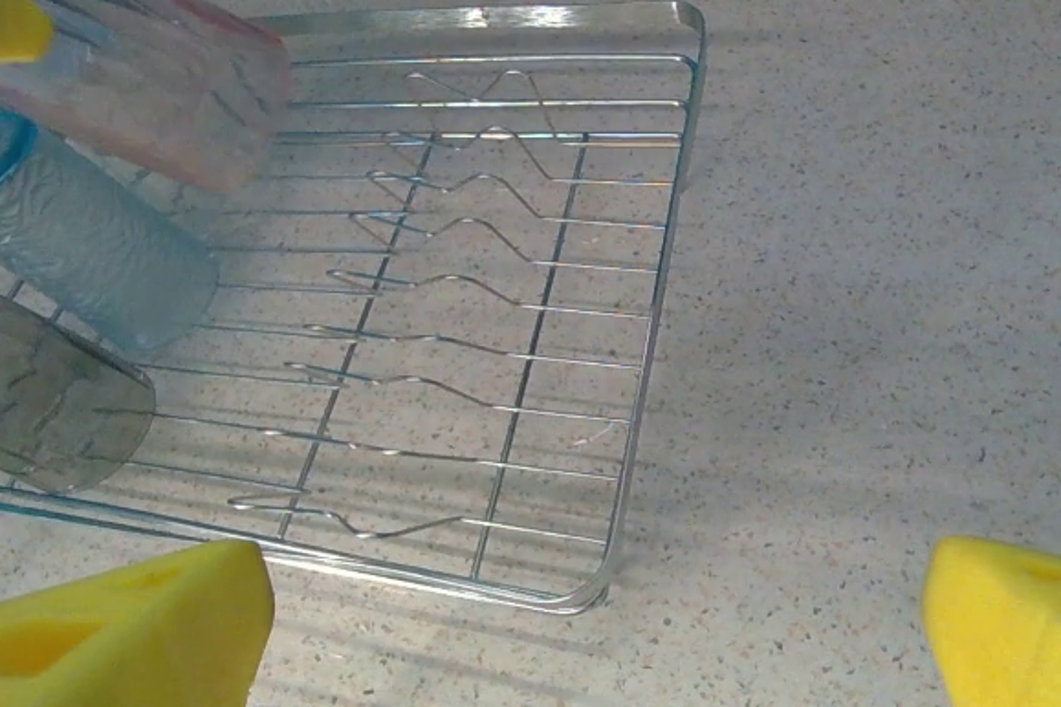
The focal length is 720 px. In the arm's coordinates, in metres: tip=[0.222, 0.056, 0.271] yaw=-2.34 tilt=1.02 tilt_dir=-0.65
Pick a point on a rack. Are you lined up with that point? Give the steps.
Rack: at (404, 402)
Where the gripper would land if lowered vertically: (711, 697)
Offset right in the picture ≈ -0.163 m
Offset up in the picture ≈ 0.155 m
Picture right, in the arm's axes = (cos(yaw), sin(yaw)) = (cos(-2.34), sin(-2.34)) = (-0.696, -0.718)
Picture up, in the arm's axes = (-sin(yaw), cos(yaw)) = (0.718, -0.696)
Move = offset right * picture right + offset up * picture up = -0.163 * (-0.696, -0.718) + 0.155 * (0.718, -0.696) = (0.225, 0.009) m
Target = tip + move = (0.222, 0.056) + (0.225, 0.009) = (0.447, 0.065) m
Length of the move = sqrt(0.225^2 + 0.009^2) = 0.225 m
Lined up (within 0.02 m)? 0.225 >= 0.02, so no
